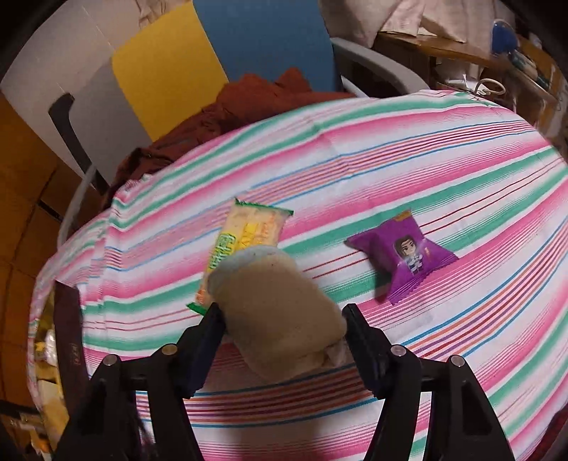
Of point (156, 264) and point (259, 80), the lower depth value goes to point (156, 264).
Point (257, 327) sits 10 cm from the camera.
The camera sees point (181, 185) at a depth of 26 cm.
